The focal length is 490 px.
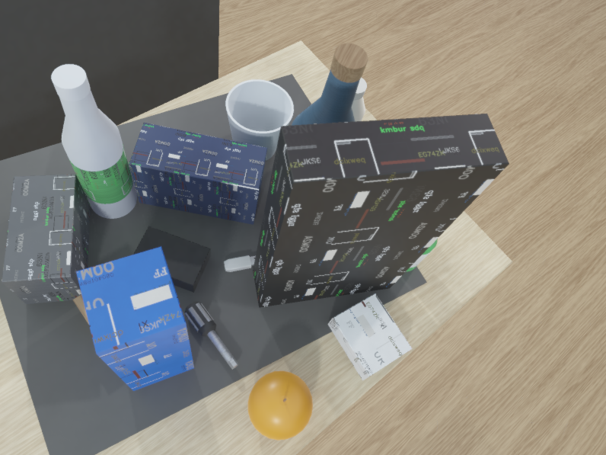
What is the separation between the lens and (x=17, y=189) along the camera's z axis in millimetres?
560

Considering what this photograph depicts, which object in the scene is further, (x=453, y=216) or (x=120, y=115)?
(x=120, y=115)

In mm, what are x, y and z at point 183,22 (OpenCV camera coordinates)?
(-244, -420, 1005)

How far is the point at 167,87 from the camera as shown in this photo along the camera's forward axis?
112.7 centimetres

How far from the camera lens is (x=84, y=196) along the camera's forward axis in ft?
2.034

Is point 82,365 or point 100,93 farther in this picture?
point 100,93

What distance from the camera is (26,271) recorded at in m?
0.521

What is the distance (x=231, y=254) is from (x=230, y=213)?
0.055 m

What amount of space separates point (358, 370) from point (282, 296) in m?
0.130

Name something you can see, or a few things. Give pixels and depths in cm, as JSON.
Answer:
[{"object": "box", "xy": [46, 238], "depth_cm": 54.0}, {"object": "bottle", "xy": [94, 146], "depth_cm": 51.6}, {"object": "cup", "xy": [258, 113], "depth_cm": 72.1}]

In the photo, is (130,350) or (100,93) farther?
(100,93)

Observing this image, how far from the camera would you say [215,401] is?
569mm

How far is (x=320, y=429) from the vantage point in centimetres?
57.4

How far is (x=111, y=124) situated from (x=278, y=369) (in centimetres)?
34.1

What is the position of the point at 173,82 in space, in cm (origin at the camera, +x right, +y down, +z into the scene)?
(-29.9, -33.3, 112.7)

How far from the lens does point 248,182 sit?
1.947 ft

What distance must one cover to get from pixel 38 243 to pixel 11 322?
0.363ft

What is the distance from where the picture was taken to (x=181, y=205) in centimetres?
65.2
